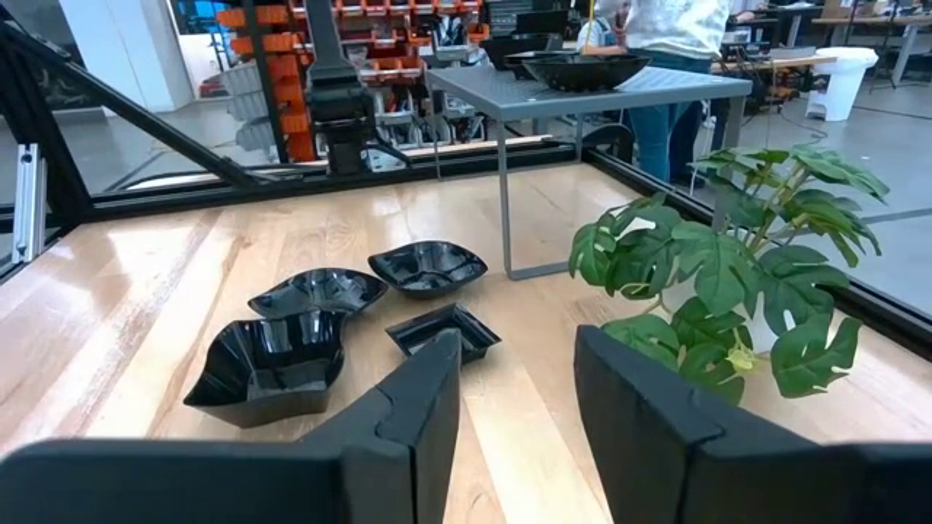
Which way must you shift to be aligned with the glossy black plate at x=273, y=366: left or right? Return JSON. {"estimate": "left"}
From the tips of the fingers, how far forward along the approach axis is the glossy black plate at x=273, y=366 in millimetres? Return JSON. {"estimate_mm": 188}
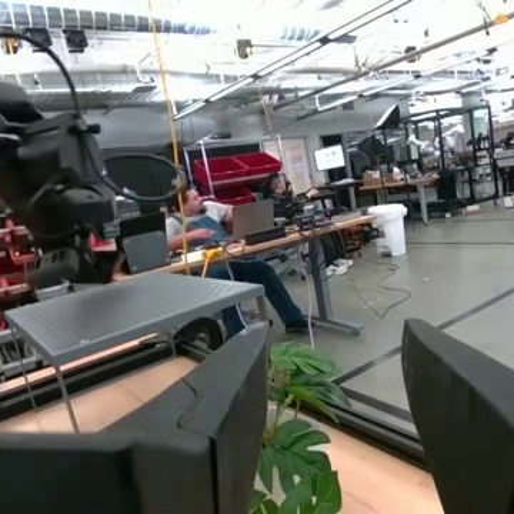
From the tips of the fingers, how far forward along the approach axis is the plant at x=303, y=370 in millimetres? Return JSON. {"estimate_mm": 213}
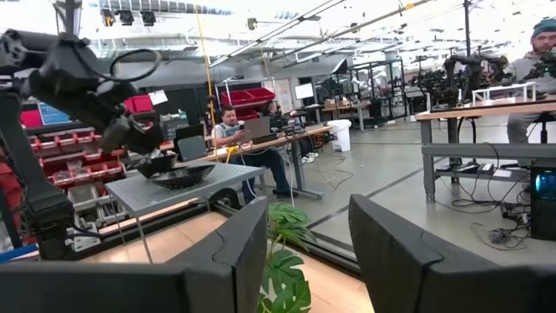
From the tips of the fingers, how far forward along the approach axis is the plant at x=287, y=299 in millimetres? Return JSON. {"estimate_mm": 122}
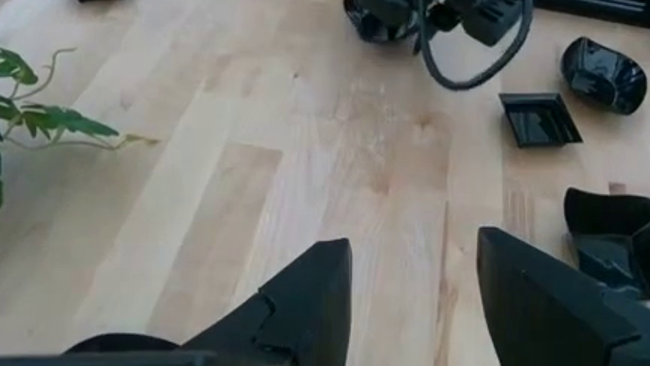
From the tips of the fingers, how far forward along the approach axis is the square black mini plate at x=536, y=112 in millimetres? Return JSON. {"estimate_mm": 341}
